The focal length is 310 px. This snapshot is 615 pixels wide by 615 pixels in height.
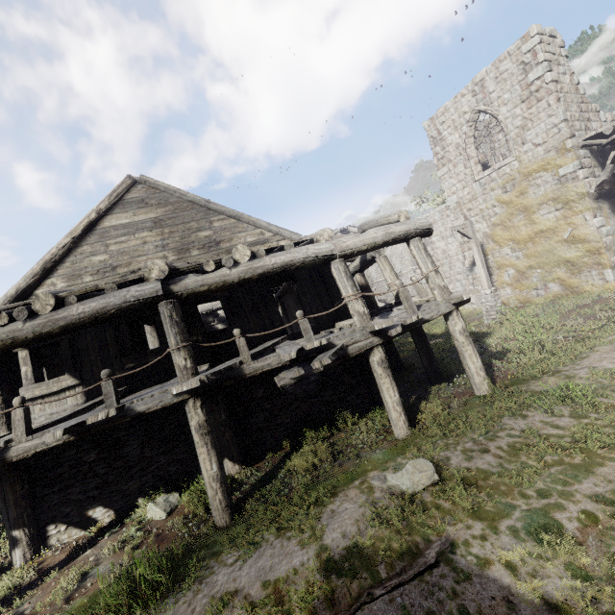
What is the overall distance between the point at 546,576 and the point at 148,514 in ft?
25.4

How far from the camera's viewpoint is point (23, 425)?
18.6 ft

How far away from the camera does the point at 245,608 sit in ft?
12.6

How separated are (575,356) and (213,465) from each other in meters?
9.03

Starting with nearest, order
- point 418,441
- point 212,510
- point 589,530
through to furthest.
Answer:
point 589,530, point 212,510, point 418,441

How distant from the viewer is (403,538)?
13.2 ft

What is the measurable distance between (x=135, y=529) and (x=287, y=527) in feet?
13.7

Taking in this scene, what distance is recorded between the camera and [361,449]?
24.4ft

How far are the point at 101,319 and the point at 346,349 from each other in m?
5.31

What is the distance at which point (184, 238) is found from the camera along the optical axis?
9.34m

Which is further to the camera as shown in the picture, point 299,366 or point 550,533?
point 299,366

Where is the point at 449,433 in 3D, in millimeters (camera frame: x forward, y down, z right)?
(6219, 2556, 2866)

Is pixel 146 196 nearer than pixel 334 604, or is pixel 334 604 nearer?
pixel 334 604

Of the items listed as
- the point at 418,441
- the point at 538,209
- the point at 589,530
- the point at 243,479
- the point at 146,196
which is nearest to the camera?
the point at 589,530

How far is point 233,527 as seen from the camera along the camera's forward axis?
18.8 ft

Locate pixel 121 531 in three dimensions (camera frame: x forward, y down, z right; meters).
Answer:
(7.03, 5.13, -4.25)

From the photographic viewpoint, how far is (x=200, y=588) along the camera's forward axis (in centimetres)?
437

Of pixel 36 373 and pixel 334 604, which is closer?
pixel 334 604

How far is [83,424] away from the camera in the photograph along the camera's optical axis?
5.57 metres

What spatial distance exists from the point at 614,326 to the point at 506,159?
9.49 metres

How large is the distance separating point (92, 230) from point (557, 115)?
17760mm

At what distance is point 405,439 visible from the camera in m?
7.23

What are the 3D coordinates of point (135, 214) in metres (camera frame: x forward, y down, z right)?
(9.12, -2.75, -5.09)
